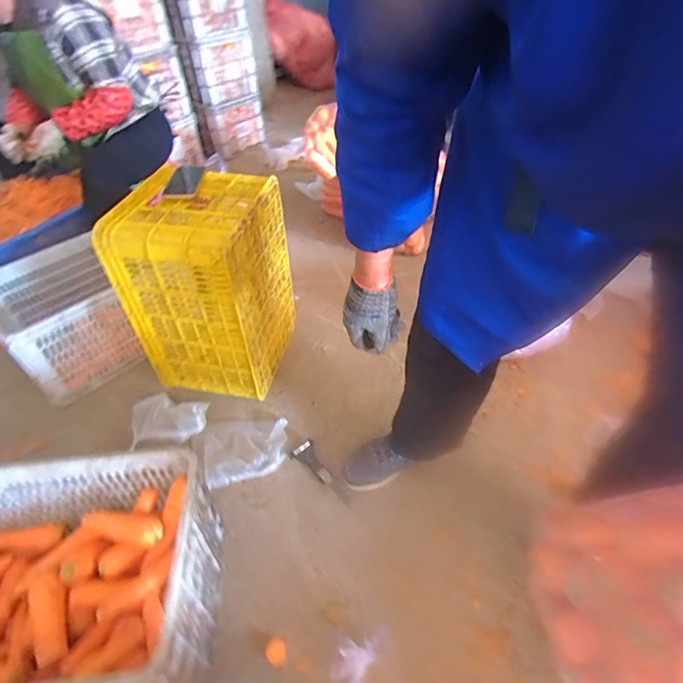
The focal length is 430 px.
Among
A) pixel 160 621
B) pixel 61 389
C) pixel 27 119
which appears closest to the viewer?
pixel 160 621

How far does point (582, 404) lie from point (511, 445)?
0.24 metres

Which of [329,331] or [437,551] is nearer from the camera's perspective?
[437,551]

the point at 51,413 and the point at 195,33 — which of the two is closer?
the point at 51,413

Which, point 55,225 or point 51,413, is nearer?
point 51,413

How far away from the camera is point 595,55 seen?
0.18 metres

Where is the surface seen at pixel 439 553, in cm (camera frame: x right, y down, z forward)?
(21.2, 45.9, 92.7)

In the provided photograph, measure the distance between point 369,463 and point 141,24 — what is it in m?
2.21

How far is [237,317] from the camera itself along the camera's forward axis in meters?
1.01

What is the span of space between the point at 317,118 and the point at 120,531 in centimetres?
149.8

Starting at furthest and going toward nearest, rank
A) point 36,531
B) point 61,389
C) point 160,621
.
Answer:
point 61,389 → point 36,531 → point 160,621

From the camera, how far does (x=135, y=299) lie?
103.5 cm

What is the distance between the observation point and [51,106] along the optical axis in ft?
5.61

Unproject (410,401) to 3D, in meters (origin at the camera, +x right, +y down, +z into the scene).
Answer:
(0.138, 0.119, 0.860)

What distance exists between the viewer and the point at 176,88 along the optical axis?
6.918 ft

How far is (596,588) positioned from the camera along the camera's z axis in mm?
393

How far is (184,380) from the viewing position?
1.25 metres

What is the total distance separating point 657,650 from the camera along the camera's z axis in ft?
1.05

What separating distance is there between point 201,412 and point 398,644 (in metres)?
0.74

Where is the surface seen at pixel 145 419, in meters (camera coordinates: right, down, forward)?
(-0.520, 0.206, 1.148)

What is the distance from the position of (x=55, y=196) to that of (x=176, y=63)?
94.0cm

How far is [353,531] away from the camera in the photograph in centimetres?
95.5

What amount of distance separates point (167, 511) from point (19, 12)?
183.0 cm
